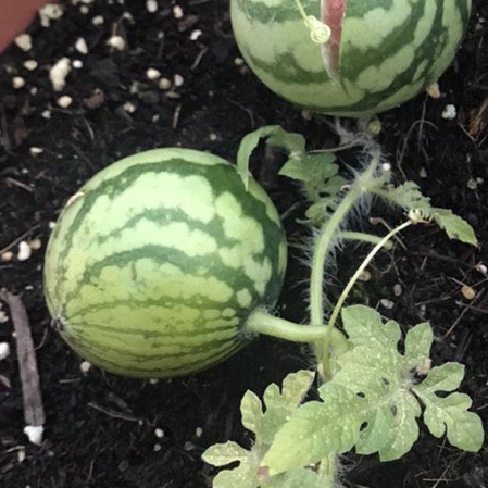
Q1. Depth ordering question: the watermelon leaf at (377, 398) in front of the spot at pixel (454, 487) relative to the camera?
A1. yes

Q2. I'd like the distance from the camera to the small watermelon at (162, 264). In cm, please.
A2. I'd say 46.2 cm.

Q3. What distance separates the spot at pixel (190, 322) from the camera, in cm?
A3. Around 46.3 cm.

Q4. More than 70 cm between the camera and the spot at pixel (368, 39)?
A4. no

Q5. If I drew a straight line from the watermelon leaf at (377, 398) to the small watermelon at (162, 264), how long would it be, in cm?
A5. Best guess: 8.3 cm.

